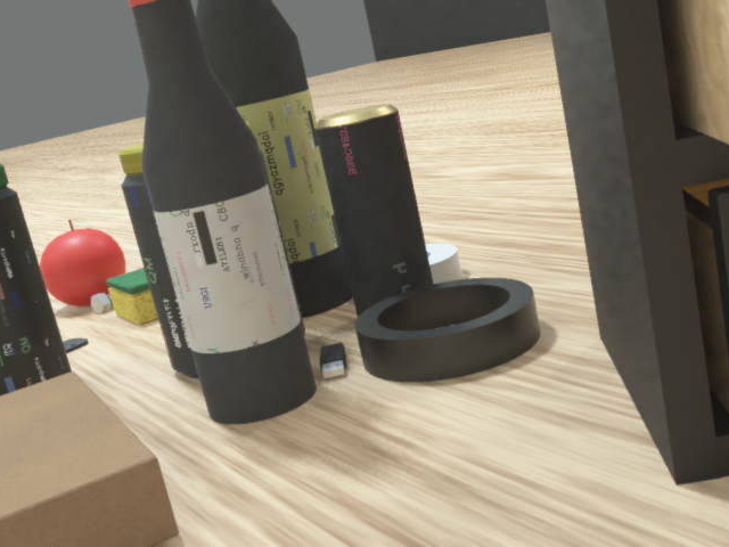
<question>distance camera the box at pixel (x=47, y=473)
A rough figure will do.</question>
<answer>roughly 39 cm</answer>
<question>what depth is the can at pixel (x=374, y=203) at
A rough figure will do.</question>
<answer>roughly 58 cm</answer>
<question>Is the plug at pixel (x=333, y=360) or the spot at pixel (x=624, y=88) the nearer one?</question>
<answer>the spot at pixel (x=624, y=88)</answer>
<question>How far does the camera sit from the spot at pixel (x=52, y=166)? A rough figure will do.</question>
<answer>roughly 280 cm</answer>
